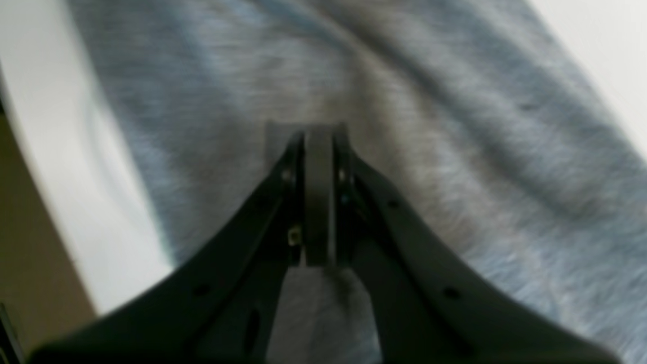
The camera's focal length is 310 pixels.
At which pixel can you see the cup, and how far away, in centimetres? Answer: no cup in this image
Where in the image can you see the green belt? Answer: no green belt visible
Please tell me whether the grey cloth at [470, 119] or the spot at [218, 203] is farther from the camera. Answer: the spot at [218, 203]
